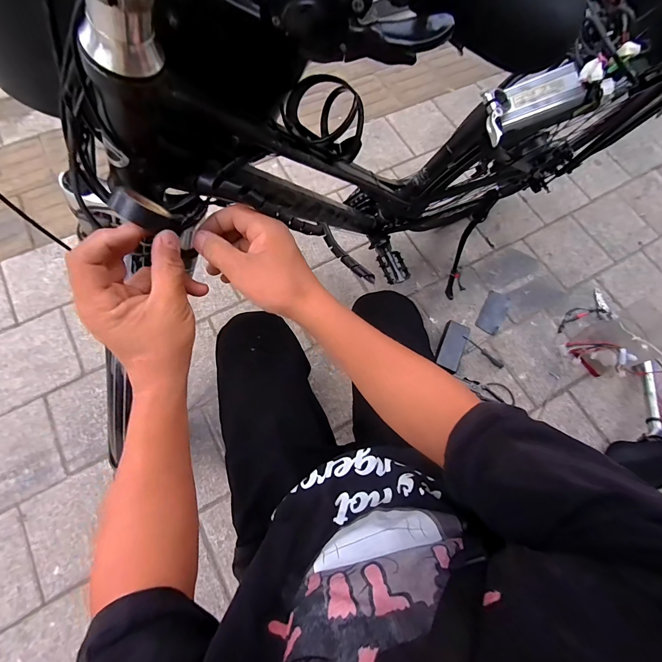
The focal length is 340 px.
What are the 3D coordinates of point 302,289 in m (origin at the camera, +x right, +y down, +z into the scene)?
(-0.028, -0.041, 0.331)

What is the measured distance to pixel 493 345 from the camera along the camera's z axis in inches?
43.01

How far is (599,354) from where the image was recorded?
1.054m

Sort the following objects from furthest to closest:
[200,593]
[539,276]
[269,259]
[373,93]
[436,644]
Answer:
[373,93] → [539,276] → [200,593] → [269,259] → [436,644]

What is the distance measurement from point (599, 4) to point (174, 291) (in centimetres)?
74.9

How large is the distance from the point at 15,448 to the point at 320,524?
0.990 metres

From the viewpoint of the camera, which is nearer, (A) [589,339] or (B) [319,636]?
(B) [319,636]

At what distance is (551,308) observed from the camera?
114.9 cm

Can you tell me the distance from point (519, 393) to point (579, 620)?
96.9 cm

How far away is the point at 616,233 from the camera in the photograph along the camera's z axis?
128.3cm

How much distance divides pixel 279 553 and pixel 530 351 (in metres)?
1.024

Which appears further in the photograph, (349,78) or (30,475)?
(349,78)

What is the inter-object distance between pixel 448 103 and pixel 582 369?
3.819 feet

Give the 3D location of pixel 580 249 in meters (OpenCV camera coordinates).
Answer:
(0.929, -0.305, 1.248)

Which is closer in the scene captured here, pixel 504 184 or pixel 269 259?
pixel 269 259

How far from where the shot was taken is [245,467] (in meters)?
0.470

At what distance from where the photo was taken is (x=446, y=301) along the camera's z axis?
3.718 ft

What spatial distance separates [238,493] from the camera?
1.565 feet

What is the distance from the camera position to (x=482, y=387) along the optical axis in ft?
3.379

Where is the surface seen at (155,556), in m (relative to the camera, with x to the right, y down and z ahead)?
(-0.153, 0.197, 0.293)

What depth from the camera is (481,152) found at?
2.149 ft

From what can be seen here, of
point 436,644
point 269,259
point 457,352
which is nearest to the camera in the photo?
point 436,644

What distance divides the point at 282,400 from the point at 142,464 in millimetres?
230
